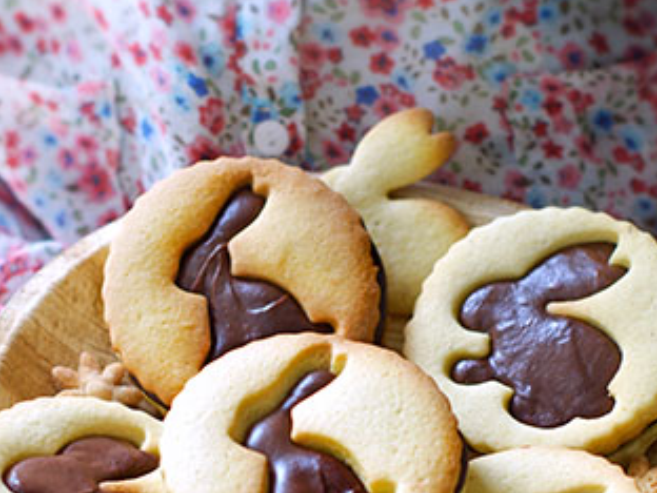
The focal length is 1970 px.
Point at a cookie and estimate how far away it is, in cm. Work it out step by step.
Position in the image: (310, 468)
Edges: (163, 468), (460, 468)
Span in pixels = 460 - 163 = 297 px
Actual span: about 7.2 cm
Distance = focal length * actual span / span in pixels = 1970 * 7.2 / 297 = 47.8 cm
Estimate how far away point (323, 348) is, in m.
0.501
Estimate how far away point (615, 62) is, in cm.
57.6
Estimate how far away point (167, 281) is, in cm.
52.5
